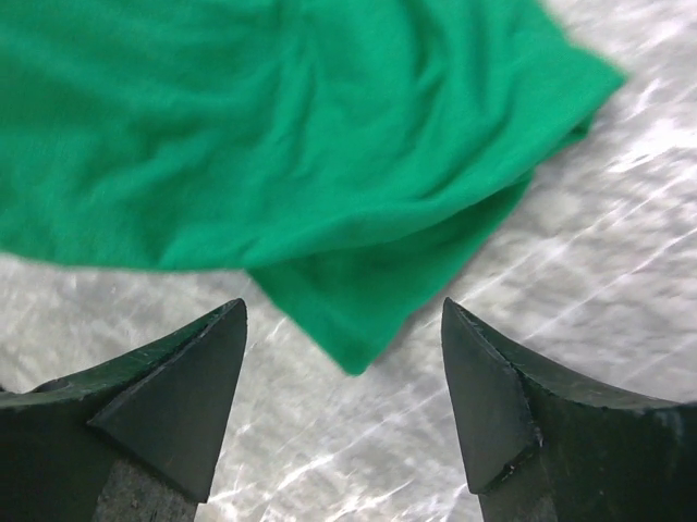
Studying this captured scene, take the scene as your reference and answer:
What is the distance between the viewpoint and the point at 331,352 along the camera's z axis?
8.35 inches

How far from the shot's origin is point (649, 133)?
168 mm

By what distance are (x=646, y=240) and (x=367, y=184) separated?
4.55 inches

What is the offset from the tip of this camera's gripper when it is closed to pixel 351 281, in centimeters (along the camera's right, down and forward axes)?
(0.3, -0.8, 5.8)

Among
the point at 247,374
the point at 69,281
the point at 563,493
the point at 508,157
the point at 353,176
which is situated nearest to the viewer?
the point at 563,493

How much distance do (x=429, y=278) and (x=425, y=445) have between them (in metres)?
0.080

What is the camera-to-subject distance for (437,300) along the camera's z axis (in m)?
0.198

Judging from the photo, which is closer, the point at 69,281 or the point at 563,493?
the point at 563,493

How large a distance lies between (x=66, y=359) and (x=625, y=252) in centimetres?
32.7

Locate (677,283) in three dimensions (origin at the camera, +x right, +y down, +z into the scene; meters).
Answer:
(0.126, 0.010, 0.167)

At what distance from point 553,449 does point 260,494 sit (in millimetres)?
216

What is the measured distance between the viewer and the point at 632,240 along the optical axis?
171mm

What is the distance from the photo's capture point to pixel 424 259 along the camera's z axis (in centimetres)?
19.5

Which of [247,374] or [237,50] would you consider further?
[247,374]

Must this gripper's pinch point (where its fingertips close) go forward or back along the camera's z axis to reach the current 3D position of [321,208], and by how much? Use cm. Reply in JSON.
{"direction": "forward", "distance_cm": 3.9}

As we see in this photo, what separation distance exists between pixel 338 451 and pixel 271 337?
68mm

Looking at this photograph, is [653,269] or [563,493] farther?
[653,269]

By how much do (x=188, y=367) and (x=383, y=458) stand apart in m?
0.142

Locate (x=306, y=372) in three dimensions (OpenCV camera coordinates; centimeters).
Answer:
(-2.6, 5.9, 22.2)

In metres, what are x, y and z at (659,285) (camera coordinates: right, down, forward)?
(0.120, 0.011, 0.169)

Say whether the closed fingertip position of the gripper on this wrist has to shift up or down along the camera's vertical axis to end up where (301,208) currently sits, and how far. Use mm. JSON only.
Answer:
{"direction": "up", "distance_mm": 41}

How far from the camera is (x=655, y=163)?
0.549 ft

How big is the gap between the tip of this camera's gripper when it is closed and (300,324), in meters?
0.074

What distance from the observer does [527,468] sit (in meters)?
0.073

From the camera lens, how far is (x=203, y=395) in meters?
0.109

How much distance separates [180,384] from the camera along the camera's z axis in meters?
0.096

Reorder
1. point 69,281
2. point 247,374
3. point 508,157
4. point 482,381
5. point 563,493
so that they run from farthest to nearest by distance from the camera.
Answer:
1. point 69,281
2. point 247,374
3. point 508,157
4. point 482,381
5. point 563,493
